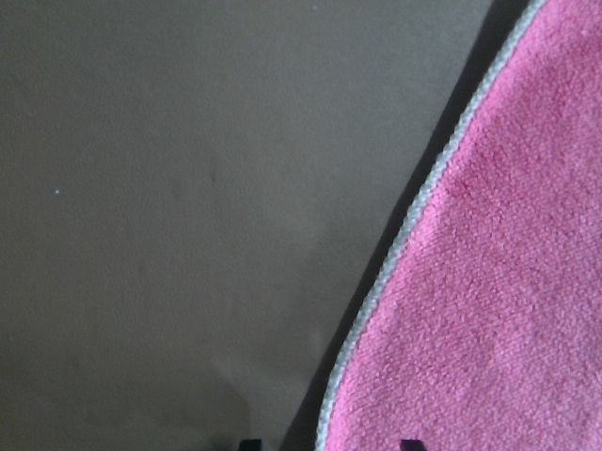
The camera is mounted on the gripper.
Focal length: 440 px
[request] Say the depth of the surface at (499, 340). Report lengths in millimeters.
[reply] Close to 172 mm.
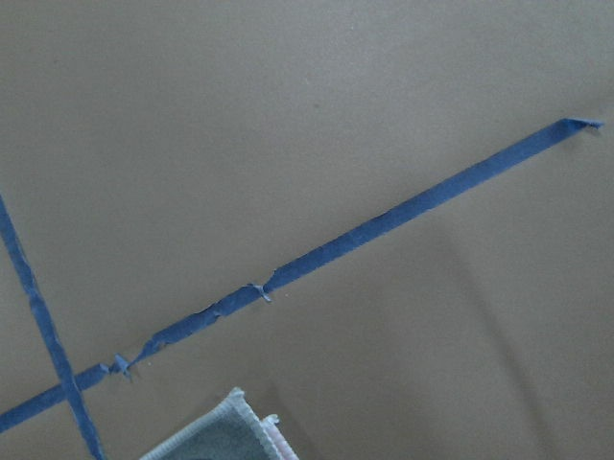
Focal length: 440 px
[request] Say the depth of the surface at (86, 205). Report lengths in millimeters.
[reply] Close to 269 mm.
